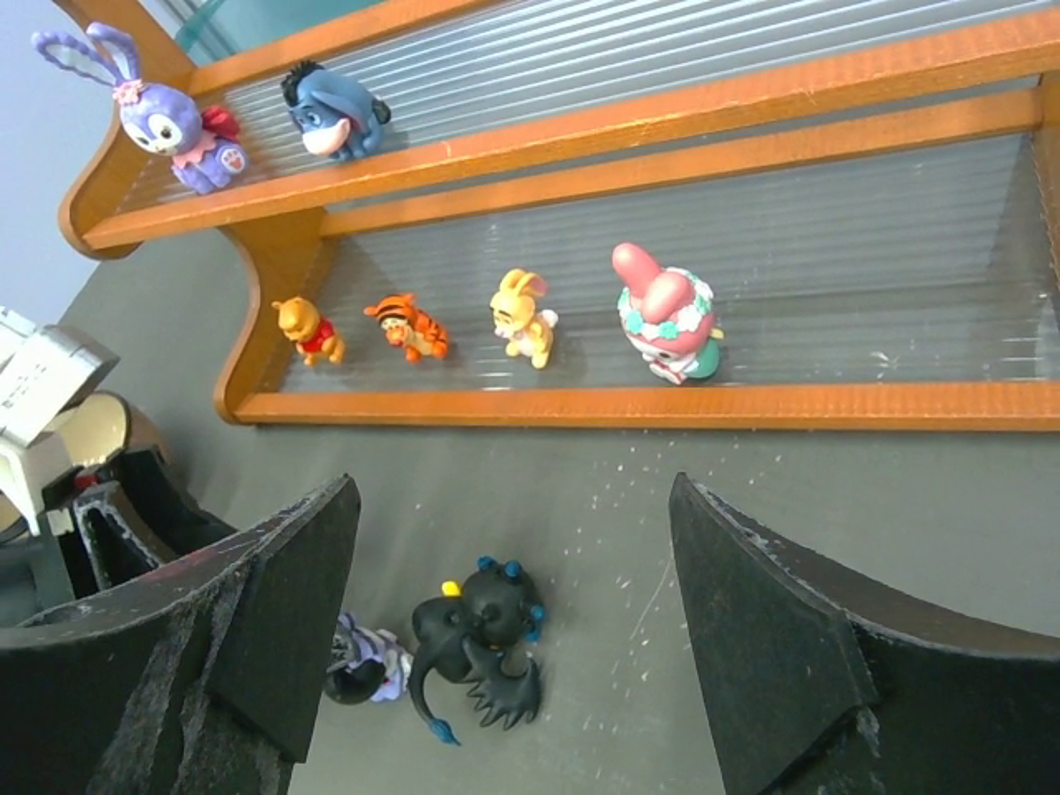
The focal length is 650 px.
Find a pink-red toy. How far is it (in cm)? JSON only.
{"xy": [664, 302], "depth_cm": 28.2}
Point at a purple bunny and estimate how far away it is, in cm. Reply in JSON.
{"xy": [163, 120], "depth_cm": 29.8}
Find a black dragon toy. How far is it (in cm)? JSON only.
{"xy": [469, 628], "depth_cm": 29.5}
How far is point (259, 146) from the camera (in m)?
0.34
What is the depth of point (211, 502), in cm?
45.1
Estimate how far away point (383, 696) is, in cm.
31.8
